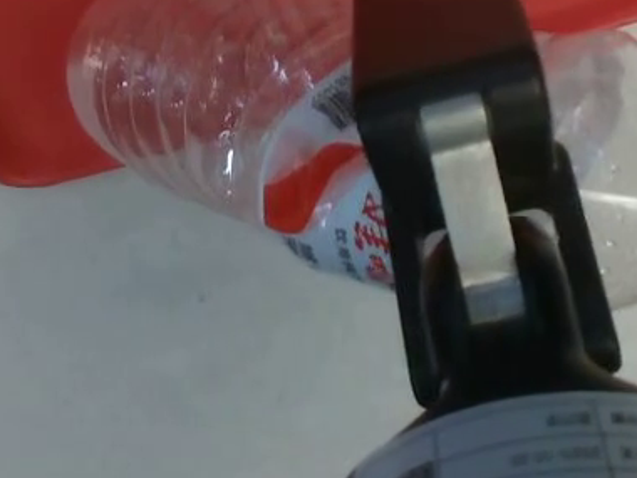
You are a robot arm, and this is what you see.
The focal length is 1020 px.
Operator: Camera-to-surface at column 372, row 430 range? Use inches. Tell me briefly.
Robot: Estimated at 23.3in.
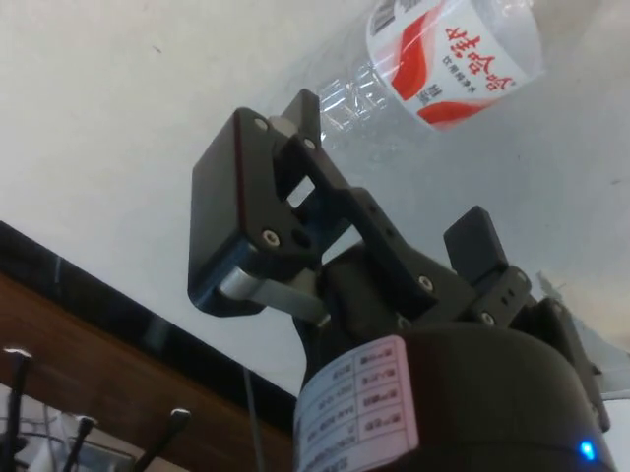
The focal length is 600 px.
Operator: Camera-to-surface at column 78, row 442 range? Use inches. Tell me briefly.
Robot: Estimated at 42.3in.
